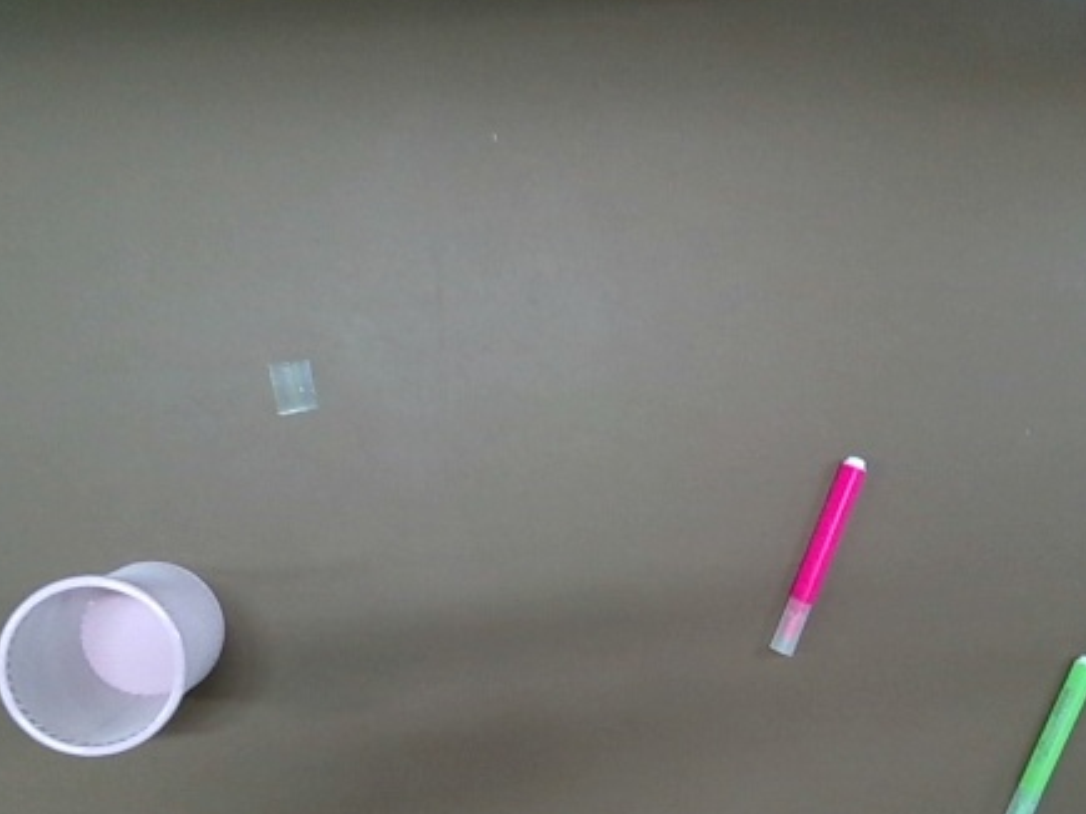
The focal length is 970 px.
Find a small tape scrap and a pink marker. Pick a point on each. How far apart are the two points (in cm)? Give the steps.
Small tape scrap: pixel (290, 383), depth ≈ 56.9 cm
Pink marker: pixel (815, 553), depth ≈ 60.7 cm
Difference across the image ≈ 33.4 cm
Depth difference = 60.7 - 56.9 = 3.8 cm
Straight-line distance = sqrt(difference across the image^2 + depth difference^2) = sqrt(33.4^2 + 3.8^2) = 33.6 cm
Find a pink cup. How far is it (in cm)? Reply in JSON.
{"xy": [98, 665], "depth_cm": 55.5}
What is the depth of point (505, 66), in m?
0.573
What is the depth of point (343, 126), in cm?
56.4
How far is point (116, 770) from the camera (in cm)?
56.9
